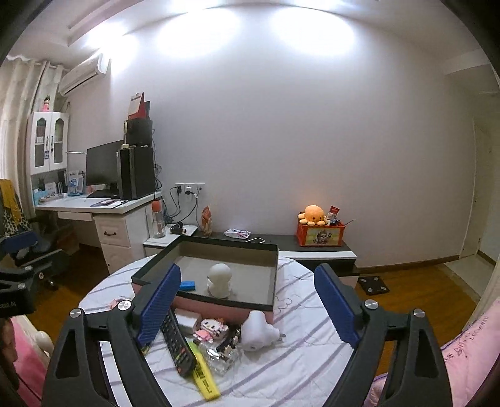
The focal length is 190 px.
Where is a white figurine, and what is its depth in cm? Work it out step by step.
Pixel: (219, 276)
Opposite edges: (207, 279), (229, 281)
Size in the image = sqrt((229 - 207)^2 + (281 - 279)^2) = 22 px
Actual size ≈ 4.2 cm
Depth = focal length * actual size / size in the image = 190 * 4.2 / 22 = 36.3 cm
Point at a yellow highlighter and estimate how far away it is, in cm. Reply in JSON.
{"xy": [202, 375], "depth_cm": 18.1}
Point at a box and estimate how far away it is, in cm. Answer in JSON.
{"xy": [320, 236], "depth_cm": 124.4}
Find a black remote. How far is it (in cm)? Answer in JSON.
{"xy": [183, 356], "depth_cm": 19.7}
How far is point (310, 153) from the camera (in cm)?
130.2
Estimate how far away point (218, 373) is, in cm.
19.5
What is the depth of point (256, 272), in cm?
45.3
